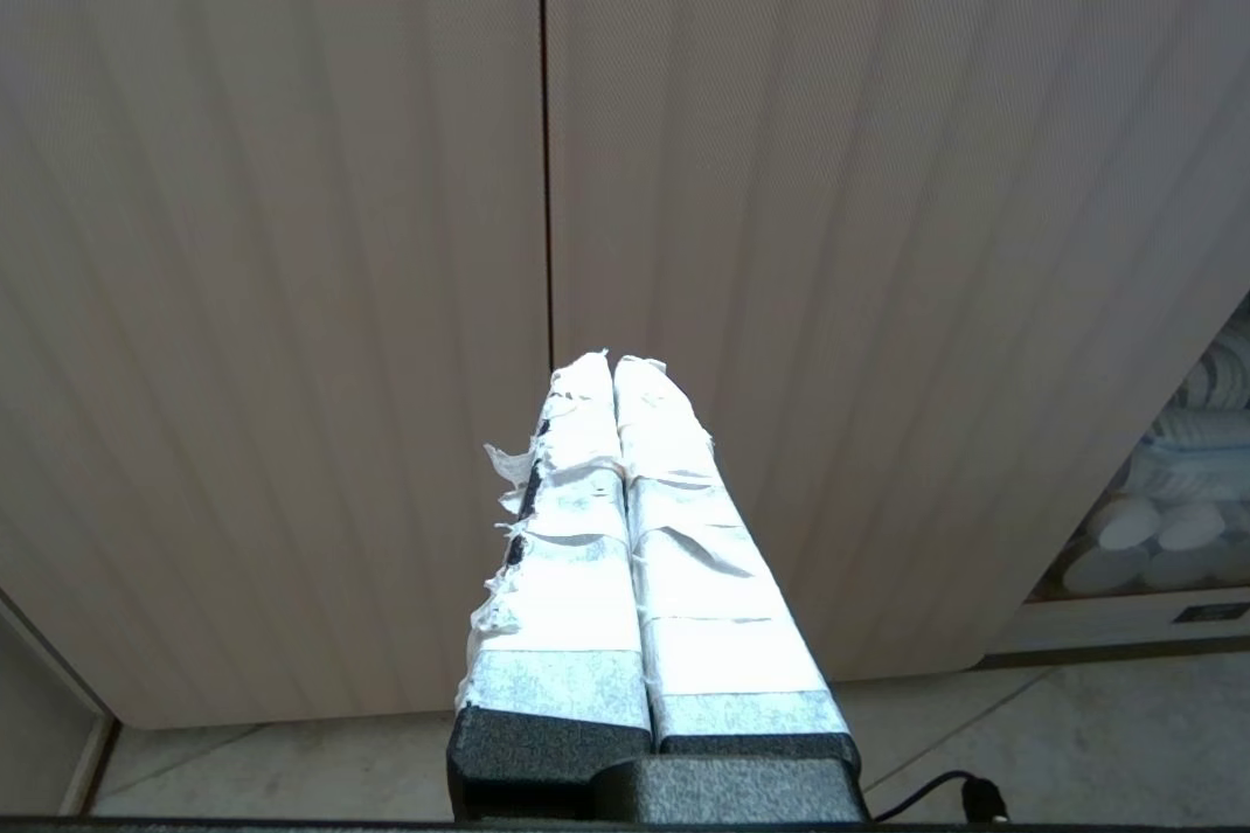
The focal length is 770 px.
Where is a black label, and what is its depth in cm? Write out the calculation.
Pixel: (1224, 611)
Edges: (1178, 615), (1248, 610)
Size in pixels = sqrt((1248 - 1178)^2 + (615 - 610)^2) = 70 px
Physical size ≈ 6.7 cm
Distance from the camera = focal length * physical size / size in pixels = 770 * 6.7 / 70 = 73.7 cm
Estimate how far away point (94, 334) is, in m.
0.415
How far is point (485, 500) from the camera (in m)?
0.530
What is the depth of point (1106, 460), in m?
0.541
